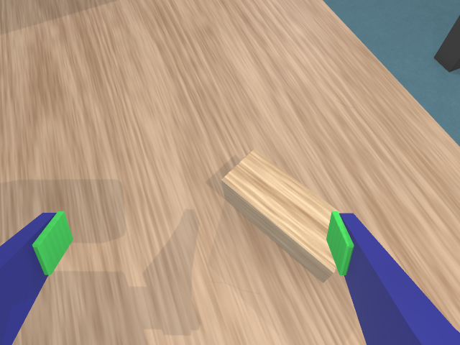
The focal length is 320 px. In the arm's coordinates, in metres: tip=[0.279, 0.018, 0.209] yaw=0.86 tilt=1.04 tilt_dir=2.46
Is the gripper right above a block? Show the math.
Block: pixel (282, 210)
Where the gripper would land if lowered straight down: (230, 296)
Error right in the picture: about 0.039 m
Error up in the picture: about 0.050 m
Picture right, in the arm's axes = (cos(yaw), sin(yaw)) = (cos(0.86), sin(0.86)) = (0.652, 0.758)
Picture up, in the arm's axes = (-sin(yaw), cos(yaw)) = (-0.758, 0.652)
Move = error right * picture right + error up * picture up = 0.039 * (0.652, 0.758) + 0.050 * (-0.758, 0.652) = (-0.012, 0.062) m
Goal = tip + move = (0.279, 0.018) + (-0.012, 0.062) = (0.267, 0.080) m
Distance to move = sqrt((-0.012)^2 + 0.062^2) = 0.063 m
Lined up (within 0.02 m)? 0.063 >= 0.02, so no
